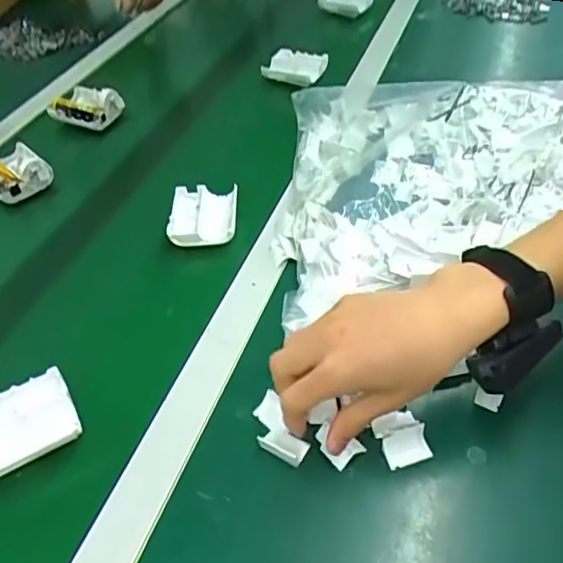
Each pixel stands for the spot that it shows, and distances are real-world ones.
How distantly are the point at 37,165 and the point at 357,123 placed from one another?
0.379 metres

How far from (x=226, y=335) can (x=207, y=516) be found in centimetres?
15.8

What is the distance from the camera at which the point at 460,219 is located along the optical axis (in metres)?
0.537

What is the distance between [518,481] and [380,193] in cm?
26.5

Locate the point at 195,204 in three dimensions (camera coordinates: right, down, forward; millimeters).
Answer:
(-93, -82, 604)

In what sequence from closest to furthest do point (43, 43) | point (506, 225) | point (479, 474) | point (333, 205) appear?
point (479, 474)
point (506, 225)
point (333, 205)
point (43, 43)

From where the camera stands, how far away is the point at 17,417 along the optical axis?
0.429m

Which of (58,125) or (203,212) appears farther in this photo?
(58,125)

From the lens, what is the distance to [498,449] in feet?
1.326

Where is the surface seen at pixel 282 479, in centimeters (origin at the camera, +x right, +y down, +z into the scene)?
(0.1, 14.1, 40.2)

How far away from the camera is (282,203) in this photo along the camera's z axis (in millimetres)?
600

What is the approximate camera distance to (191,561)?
366 mm

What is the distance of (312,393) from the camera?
1.220ft

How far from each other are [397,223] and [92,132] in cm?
43.0

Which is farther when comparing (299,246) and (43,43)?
(43,43)

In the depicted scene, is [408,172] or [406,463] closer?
[406,463]

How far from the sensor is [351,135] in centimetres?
65.9

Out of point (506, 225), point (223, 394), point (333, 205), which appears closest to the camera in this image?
point (223, 394)

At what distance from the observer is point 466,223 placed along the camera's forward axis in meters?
0.555

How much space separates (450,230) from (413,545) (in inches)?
11.40

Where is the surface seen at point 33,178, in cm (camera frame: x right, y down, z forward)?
(-28.5, -11.9, 64.9)

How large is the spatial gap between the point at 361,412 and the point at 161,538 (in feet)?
0.516

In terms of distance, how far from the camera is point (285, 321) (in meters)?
0.465
